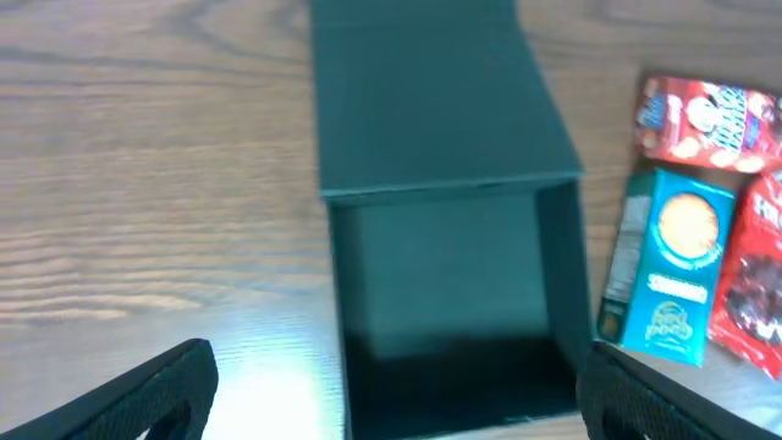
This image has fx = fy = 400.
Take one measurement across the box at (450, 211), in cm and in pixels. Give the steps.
Physical span ≈ 20.9 cm
Edge pixels: (330, 221), (578, 202)
Apparent span = sqrt((578 - 330)^2 + (221 - 202)^2) = 249 px
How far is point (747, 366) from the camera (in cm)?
40.0
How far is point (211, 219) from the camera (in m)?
0.350
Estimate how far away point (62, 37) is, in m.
0.342
